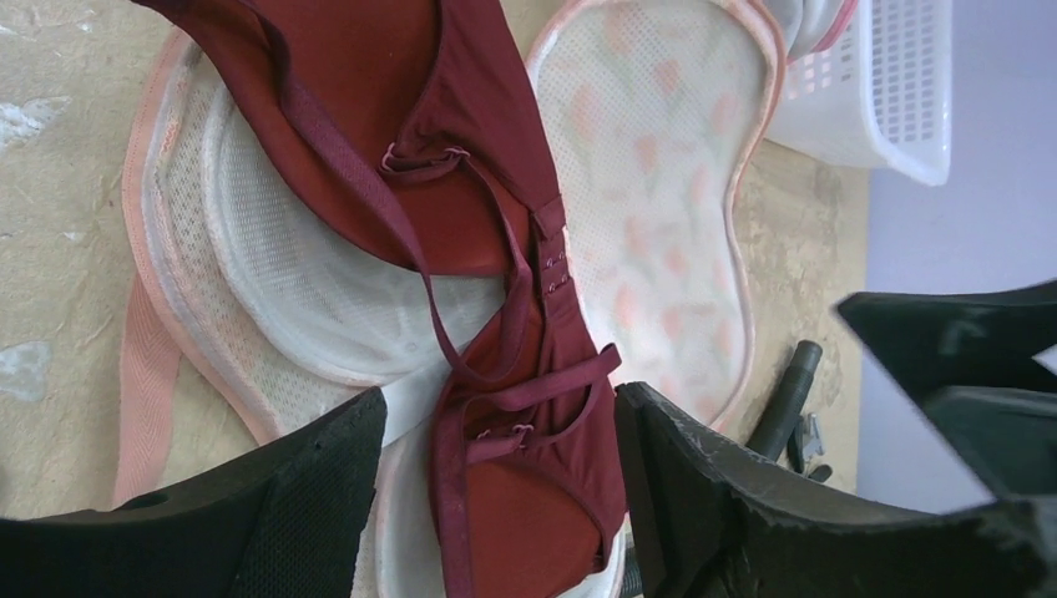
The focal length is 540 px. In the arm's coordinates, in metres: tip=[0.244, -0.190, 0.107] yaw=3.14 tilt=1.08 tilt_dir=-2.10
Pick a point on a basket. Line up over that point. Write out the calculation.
Basket: pixel (864, 106)
Where the gripper would land: (374, 373)
Offset right in the picture: about 0.298 m
Offset up in the picture: about 0.164 m
Picture right, in the arm's axes = (cos(yaw), sin(yaw)) = (cos(3.14), sin(3.14)) = (-1.000, 0.002)
Picture up, in the arm's axes = (-sin(yaw), cos(yaw)) = (-0.002, -1.000)
Move = offset right * picture right + offset up * picture up = 0.298 * (-1.000, 0.002) + 0.164 * (-0.002, -1.000) = (-0.298, -0.163) m
New position = tip + move = (0.244, -0.190) + (-0.298, -0.163) = (-0.054, -0.353) m
Length of the move = sqrt((-0.298)^2 + (-0.163)^2) = 0.340 m
Lined up before the move (within 0.02 m)? 0.340 >= 0.02, so no
